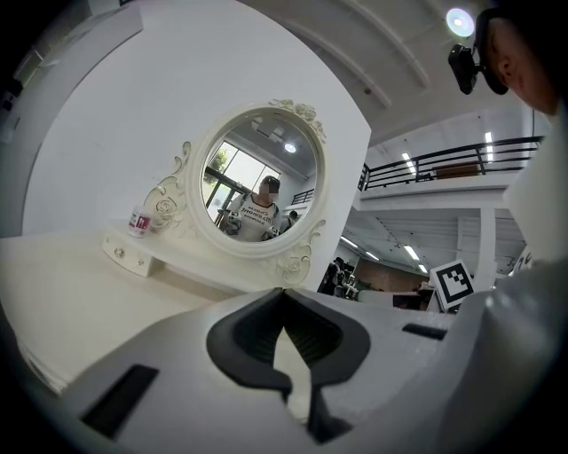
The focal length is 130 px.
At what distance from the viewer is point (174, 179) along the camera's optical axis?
13.79 inches

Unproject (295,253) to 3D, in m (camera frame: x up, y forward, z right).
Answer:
(-0.115, 0.528, 0.048)

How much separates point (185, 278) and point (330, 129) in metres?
0.89

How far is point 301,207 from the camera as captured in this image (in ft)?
1.80

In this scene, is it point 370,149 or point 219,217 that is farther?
point 370,149

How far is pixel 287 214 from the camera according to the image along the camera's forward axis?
1.735 feet

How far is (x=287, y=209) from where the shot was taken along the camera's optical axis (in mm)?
530

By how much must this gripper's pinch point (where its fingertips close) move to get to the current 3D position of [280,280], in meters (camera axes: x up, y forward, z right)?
(-0.170, 0.398, -0.024)

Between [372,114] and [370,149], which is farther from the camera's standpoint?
[370,149]

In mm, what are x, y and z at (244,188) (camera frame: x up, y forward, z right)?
(134, 471, -145)

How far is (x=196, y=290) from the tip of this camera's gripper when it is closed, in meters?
0.39

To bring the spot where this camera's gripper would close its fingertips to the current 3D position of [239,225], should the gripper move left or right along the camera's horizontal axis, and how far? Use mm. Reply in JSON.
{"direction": "left", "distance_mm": 168}

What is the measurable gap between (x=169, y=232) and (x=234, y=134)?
1.386 ft

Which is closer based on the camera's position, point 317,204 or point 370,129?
point 317,204

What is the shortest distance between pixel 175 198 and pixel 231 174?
20.7cm

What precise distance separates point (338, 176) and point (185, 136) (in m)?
0.67

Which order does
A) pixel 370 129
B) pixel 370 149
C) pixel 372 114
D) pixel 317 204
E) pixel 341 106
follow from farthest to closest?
1. pixel 370 149
2. pixel 372 114
3. pixel 370 129
4. pixel 341 106
5. pixel 317 204

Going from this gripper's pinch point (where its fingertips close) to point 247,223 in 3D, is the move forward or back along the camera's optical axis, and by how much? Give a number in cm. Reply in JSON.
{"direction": "forward", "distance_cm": 36.4}

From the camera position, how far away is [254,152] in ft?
1.56

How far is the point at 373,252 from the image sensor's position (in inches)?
212.61

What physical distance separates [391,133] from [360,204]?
8.775 ft

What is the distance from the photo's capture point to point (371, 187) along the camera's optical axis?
318.1cm

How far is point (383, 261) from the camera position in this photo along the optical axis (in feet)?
17.98

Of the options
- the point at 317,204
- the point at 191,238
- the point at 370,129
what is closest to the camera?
the point at 191,238

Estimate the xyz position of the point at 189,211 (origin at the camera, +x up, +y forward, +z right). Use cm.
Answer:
(4.3, 37.7, -30.4)

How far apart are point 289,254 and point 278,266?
6.4 cm

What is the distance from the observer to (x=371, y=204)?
2.81 m
